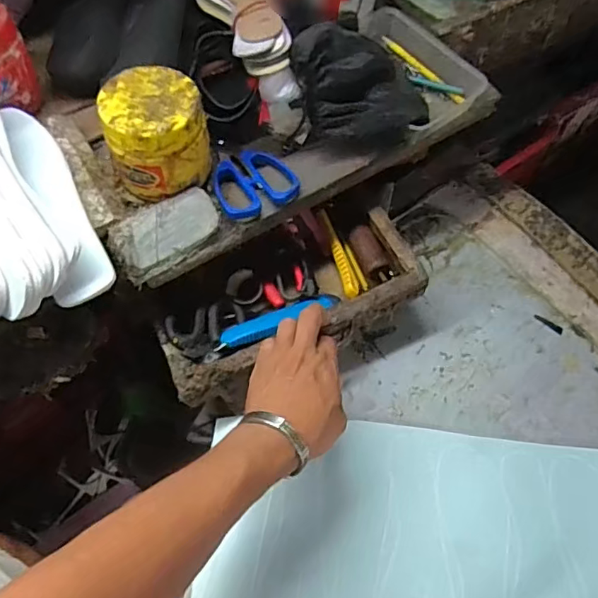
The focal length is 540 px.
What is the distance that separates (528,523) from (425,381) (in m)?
0.179

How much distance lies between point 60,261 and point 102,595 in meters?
0.265

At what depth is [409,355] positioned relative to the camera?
25.46 inches

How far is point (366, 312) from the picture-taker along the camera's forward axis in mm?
584

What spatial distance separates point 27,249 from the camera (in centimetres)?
43.9

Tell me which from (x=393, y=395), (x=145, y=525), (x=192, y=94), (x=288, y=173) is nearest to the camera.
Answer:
(x=145, y=525)

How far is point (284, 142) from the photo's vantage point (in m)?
0.589

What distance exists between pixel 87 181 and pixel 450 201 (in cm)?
48.2

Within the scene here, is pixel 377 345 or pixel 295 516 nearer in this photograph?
pixel 295 516

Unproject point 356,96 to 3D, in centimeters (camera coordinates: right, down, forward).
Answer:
(6.1, -21.3, 56.8)

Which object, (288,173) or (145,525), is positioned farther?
(288,173)

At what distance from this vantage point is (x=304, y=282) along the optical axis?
611 millimetres

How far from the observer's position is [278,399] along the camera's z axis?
0.471 metres

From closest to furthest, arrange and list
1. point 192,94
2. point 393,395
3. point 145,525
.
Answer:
1. point 145,525
2. point 192,94
3. point 393,395

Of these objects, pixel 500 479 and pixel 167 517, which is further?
pixel 500 479

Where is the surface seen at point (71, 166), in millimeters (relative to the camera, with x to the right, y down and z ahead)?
(-222, -129, 525)

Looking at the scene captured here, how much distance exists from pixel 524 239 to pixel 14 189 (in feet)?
2.021

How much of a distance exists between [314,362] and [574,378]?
0.349m

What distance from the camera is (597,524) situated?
0.561 metres

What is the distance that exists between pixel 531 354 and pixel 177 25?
0.561m

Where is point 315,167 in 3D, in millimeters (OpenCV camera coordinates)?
(18, -141, 578)

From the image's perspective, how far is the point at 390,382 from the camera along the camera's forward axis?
24.84 inches

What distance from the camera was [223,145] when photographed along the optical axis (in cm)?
59.4
